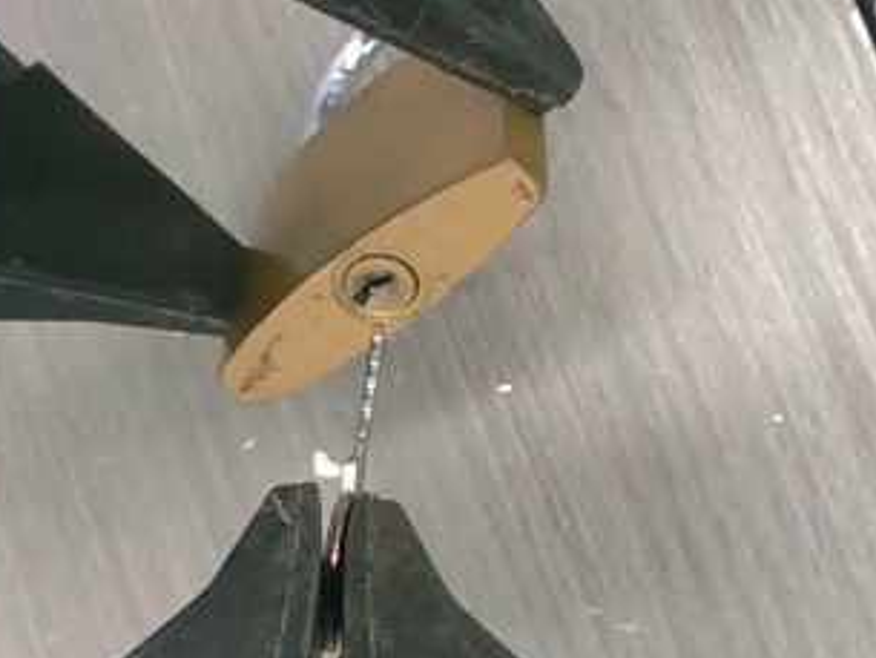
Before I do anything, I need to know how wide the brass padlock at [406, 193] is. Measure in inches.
2.4 inches.
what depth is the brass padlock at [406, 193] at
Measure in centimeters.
18.8 centimeters.
